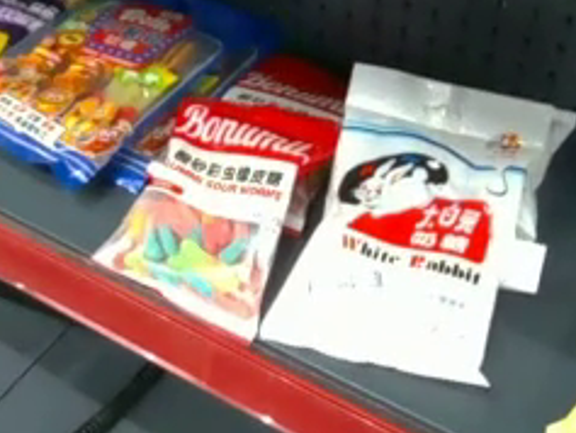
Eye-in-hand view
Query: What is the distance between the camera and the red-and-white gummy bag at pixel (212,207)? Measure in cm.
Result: 54.7
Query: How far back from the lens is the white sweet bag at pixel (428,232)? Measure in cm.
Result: 52.0
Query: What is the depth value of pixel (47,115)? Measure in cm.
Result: 60.2
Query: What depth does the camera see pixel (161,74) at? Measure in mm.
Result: 643
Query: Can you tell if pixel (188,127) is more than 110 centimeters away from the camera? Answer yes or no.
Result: No.
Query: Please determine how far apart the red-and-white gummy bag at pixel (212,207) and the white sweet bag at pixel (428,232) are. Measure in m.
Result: 0.145
